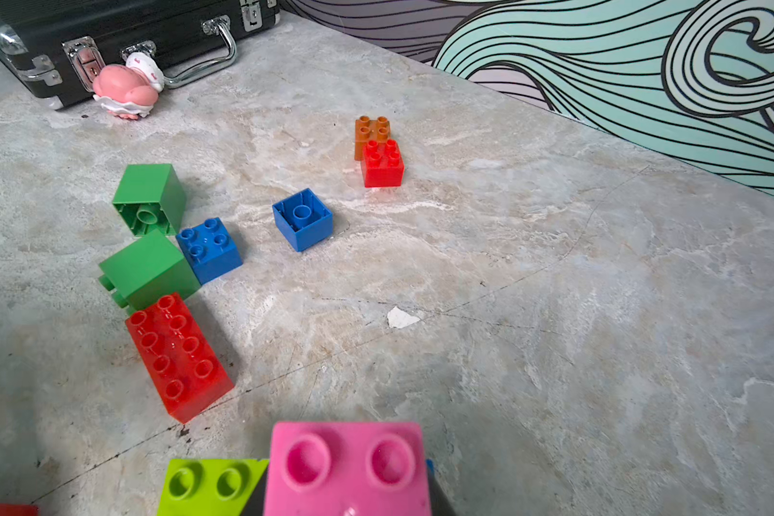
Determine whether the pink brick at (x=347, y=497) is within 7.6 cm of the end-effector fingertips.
Yes
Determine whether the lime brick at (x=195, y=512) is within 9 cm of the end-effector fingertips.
Yes
